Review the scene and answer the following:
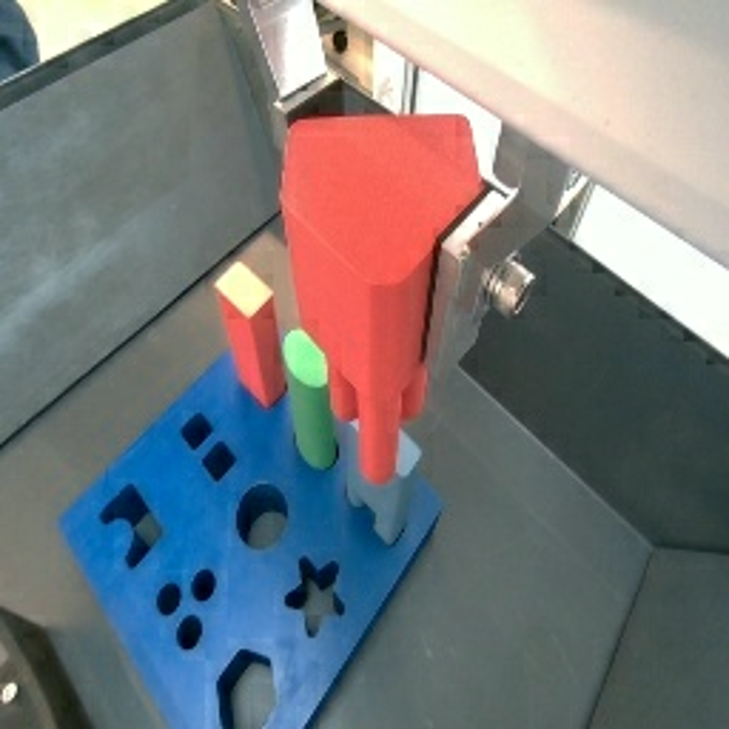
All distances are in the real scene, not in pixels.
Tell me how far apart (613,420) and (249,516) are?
0.335 metres

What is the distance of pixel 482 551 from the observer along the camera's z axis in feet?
1.346

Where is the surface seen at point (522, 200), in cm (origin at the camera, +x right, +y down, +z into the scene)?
(3.7, -2.7, 9.8)

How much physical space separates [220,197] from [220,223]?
0.079ft

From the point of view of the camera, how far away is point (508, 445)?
18.03 inches

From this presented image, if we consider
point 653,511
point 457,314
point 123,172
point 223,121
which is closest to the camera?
point 457,314

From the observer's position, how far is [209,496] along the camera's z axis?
0.375m

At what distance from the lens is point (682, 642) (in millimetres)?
346

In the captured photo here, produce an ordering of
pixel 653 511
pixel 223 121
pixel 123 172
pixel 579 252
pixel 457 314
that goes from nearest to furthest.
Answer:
1. pixel 457 314
2. pixel 579 252
3. pixel 653 511
4. pixel 123 172
5. pixel 223 121

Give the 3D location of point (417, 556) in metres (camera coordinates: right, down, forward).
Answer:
(0.055, 0.130, 0.398)

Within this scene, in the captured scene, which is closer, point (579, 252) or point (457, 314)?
point (457, 314)

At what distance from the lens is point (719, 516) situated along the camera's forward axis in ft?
1.199

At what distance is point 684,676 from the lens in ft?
1.084

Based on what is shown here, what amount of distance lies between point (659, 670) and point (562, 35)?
40.8 cm

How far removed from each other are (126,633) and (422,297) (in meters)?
0.328

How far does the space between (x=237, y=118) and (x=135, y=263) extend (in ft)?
0.622

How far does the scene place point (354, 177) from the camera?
117 mm

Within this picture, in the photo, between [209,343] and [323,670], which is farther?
[209,343]

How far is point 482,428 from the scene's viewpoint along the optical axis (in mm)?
465

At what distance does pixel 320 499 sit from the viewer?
0.377 metres

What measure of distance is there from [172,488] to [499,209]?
0.351 metres

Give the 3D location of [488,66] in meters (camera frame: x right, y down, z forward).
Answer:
(0.022, -0.037, 0.073)
